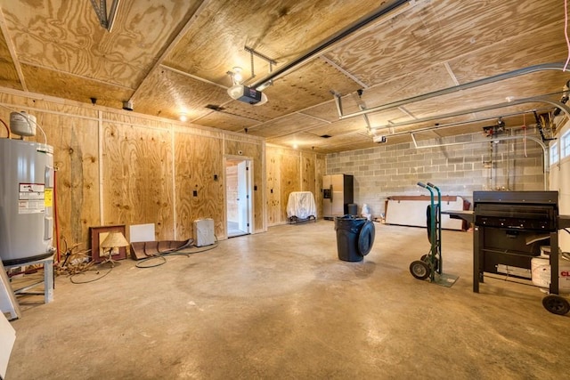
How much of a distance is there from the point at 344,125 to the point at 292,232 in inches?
116

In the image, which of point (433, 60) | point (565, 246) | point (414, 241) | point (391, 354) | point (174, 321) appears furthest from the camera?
point (414, 241)

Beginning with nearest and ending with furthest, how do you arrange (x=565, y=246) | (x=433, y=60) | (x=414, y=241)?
(x=433, y=60) → (x=565, y=246) → (x=414, y=241)

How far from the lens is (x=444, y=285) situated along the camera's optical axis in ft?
8.87

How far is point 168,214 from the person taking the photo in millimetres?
4551

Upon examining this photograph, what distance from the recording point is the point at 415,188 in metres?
7.09

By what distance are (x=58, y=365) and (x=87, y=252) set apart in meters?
2.68

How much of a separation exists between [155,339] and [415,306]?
2309 millimetres

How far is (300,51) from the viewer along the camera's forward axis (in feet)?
7.80

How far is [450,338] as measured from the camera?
1772mm

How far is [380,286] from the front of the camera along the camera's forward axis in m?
2.72

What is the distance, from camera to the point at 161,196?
4.48 m

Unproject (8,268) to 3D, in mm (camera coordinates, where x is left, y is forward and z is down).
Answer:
(2659, 2248, 754)

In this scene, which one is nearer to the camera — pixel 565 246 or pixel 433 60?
pixel 433 60

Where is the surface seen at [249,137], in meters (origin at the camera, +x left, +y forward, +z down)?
(0.89, 5.92, -1.33)

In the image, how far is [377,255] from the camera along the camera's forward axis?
393 cm

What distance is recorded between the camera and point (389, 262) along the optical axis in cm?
360

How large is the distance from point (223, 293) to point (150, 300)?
2.41ft

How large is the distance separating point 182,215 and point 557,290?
5.23m

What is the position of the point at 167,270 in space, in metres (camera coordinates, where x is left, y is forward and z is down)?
(1.67, 3.34, 1.16)

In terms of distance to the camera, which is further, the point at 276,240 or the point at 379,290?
the point at 276,240

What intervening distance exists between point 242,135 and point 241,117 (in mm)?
1277

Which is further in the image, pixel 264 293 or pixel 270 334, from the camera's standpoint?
pixel 264 293
